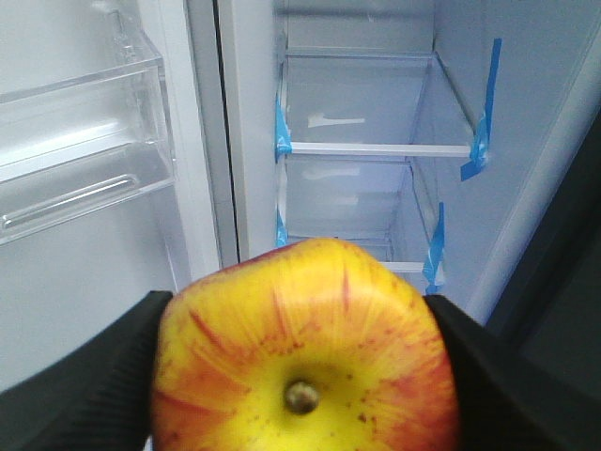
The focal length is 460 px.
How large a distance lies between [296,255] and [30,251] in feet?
1.147

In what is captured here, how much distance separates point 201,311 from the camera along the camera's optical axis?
0.091m

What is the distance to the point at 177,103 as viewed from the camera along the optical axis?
34.9cm

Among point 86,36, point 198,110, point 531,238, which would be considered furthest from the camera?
point 531,238

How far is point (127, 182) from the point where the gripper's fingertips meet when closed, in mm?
221

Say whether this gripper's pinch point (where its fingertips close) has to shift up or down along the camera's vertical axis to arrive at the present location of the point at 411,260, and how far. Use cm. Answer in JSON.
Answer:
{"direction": "down", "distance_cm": 8.1}

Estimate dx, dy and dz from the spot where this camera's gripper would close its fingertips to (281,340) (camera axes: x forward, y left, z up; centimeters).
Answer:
(-3.4, 0.4, 0.6)

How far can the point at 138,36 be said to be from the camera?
276 millimetres

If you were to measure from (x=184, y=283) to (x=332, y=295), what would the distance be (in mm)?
391

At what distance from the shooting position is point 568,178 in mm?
513

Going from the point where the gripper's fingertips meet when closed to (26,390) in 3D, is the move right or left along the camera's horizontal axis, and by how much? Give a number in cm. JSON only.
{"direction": "left", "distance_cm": 4.3}

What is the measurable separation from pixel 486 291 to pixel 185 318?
655mm

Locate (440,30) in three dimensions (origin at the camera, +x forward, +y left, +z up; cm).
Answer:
(90.4, -27.2, 34.8)

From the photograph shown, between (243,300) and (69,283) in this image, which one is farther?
(69,283)

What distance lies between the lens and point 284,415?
88mm

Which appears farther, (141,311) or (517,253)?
(517,253)

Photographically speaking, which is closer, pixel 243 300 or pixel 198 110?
pixel 243 300

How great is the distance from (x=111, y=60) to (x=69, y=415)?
0.987ft

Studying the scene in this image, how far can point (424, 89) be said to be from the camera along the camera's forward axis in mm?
966

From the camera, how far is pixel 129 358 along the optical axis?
8.5 centimetres

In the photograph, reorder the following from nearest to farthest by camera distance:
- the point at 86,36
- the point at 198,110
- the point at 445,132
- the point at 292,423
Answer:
the point at 292,423, the point at 86,36, the point at 198,110, the point at 445,132

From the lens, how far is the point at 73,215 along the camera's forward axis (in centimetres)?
28.4

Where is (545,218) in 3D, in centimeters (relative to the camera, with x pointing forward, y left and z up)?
(55.2, -28.9, -1.0)

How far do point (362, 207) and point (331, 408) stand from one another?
1.103 metres

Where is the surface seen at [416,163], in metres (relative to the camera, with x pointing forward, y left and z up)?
(1.022, -0.256, 0.102)

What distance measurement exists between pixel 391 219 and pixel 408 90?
345 mm

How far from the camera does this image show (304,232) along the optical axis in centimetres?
123.1
